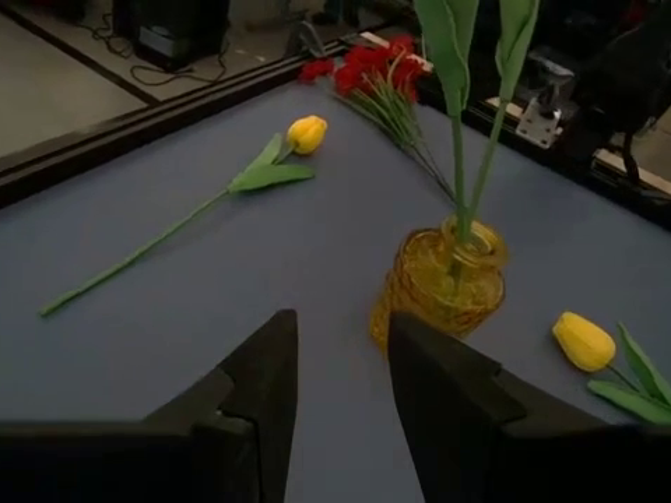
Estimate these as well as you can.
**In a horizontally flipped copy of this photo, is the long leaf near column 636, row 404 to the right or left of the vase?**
left

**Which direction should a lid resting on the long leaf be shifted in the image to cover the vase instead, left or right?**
left

